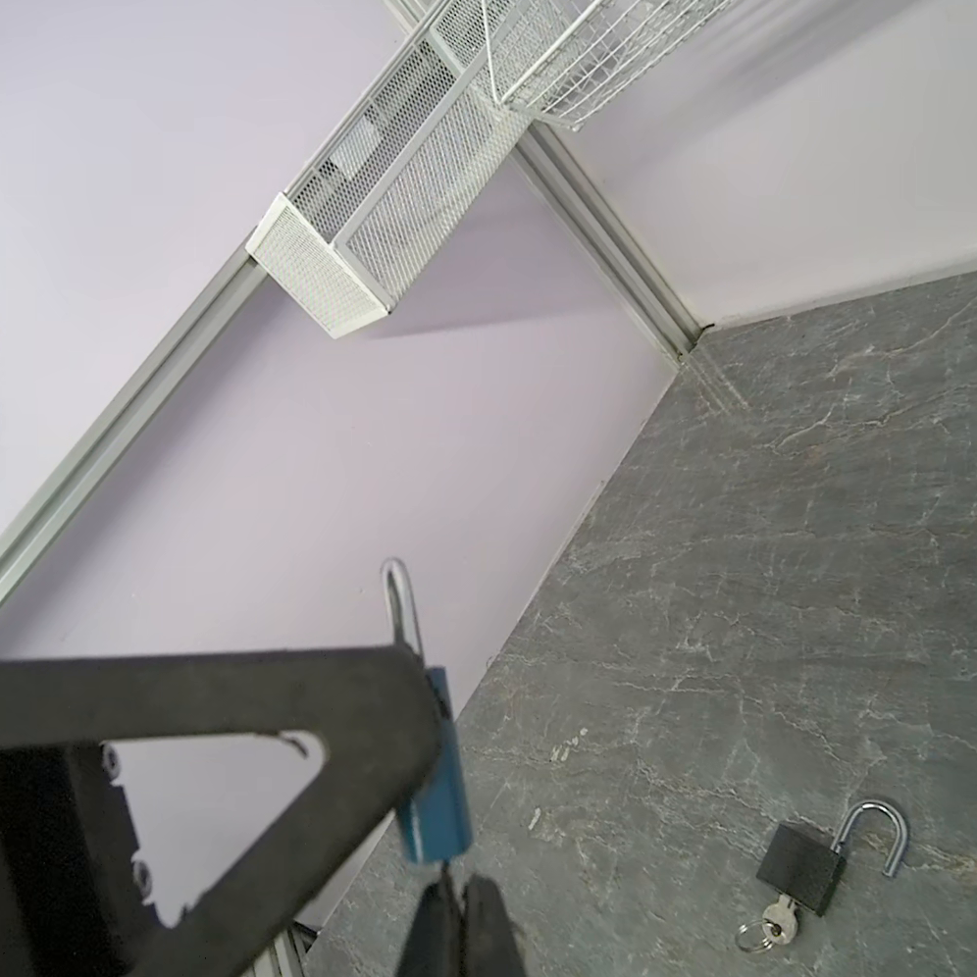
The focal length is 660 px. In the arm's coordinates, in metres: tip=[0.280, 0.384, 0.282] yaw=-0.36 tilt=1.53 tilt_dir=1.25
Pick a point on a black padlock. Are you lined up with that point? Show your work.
Black padlock: pixel (801, 868)
Going straight down, the gripper lands at: (449, 919)
Gap right in the picture ≈ -0.022 m (measured in the arm's xy plane; from this camera angle, the point appears right of the landing spot)
Gap up in the picture ≈ 0.143 m
Picture right, in the arm's axes = (cos(yaw), sin(yaw)) = (cos(-0.36), sin(-0.36)) = (0.936, -0.352)
Picture up, in the arm's axes = (-sin(yaw), cos(yaw)) = (0.352, 0.936)
Move = gap right · picture right + gap up · picture up = -0.022 · (0.936, -0.352) + 0.143 · (0.352, 0.936) = (0.030, 0.142) m
Target = tip + move = (0.280, 0.384) + (0.030, 0.142) = (0.310, 0.526) m
Distance to move = √(0.030² + 0.142²) = 0.145 m
Lined up (within 0.02 m)? 0.145 ≥ 0.02, so no
